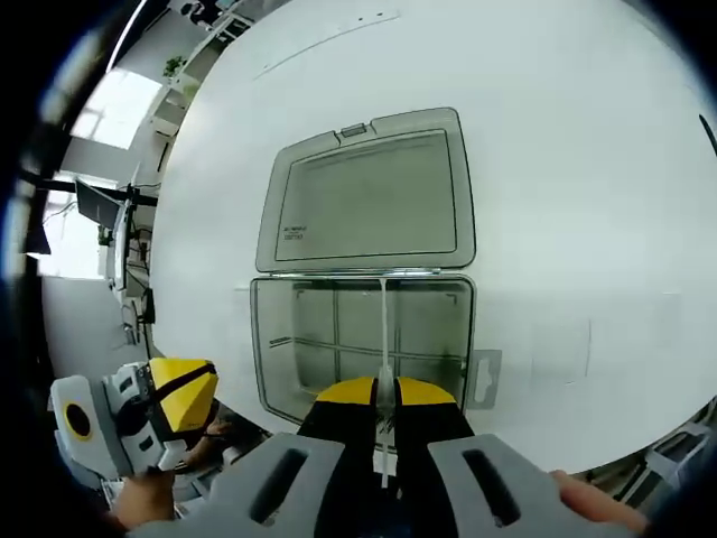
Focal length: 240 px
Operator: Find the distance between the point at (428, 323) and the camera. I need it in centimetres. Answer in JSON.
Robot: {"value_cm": 16.6}
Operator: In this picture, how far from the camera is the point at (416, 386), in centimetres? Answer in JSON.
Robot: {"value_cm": 9.9}
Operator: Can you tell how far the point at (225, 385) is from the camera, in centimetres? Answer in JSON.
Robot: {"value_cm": 26.4}
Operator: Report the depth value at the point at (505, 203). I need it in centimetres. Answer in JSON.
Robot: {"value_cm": 14.8}
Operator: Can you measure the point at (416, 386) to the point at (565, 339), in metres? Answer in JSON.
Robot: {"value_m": 0.121}
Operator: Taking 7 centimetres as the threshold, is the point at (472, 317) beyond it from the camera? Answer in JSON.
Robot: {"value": true}
